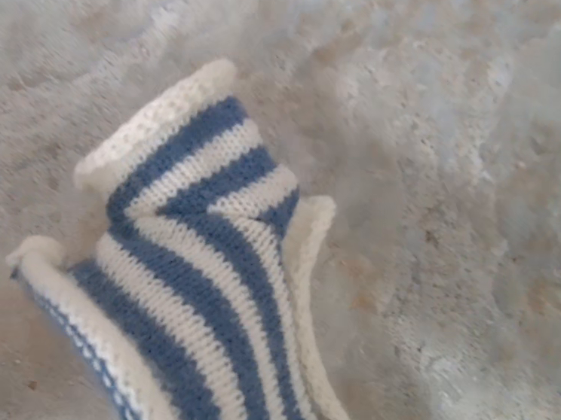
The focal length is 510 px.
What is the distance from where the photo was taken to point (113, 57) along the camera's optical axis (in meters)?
0.20

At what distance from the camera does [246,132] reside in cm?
14.0

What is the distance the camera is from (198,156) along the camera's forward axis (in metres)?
0.13

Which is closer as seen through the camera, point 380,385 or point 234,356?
point 234,356

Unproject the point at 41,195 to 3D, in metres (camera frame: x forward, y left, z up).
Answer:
(0.203, 0.103, 0.006)

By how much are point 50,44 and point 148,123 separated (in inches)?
4.22

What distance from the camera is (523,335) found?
0.17 m

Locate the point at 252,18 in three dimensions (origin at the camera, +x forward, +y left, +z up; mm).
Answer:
(191, 13, 65)

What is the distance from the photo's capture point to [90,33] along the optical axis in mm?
204

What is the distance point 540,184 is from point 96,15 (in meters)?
0.17

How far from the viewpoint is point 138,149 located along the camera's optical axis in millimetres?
129

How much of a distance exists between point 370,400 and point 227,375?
8.7cm

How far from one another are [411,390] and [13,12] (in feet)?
0.70

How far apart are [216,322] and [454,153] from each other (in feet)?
0.34

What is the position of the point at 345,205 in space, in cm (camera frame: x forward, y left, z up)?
(18.0, -2.0, 0.0)

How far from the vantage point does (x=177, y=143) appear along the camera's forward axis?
13.3 cm

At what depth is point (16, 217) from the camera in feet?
0.67

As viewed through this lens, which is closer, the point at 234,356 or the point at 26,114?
the point at 234,356

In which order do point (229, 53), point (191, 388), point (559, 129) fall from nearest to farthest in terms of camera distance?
1. point (191, 388)
2. point (559, 129)
3. point (229, 53)

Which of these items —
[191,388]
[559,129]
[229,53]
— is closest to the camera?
[191,388]

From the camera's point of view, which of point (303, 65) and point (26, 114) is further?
point (26, 114)

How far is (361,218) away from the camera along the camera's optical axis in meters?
0.18
